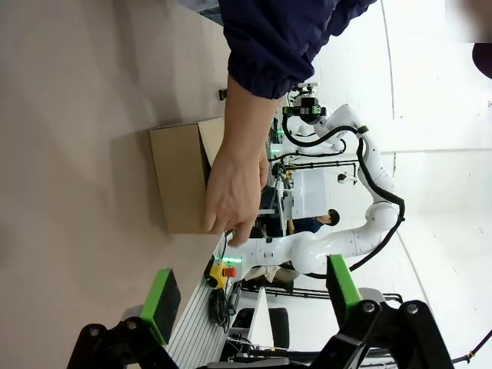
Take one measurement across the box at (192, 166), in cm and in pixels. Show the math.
Actual span ≈ 17.7 cm
Opposite edges: (186, 125), (203, 233)
Span in pixels = √((203 - 186)² + (233 - 125)²) = 109 px
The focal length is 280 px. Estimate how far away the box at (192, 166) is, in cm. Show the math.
Distance = focal length · actual span / span in pixels = 280 · 17.7 / 109 = 45.5 cm
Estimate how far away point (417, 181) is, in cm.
387.7
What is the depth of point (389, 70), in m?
3.44
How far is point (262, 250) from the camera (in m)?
1.06
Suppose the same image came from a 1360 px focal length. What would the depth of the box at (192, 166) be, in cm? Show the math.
Distance = focal length · actual span / span in pixels = 1360 · 17.7 / 109 = 220.8 cm
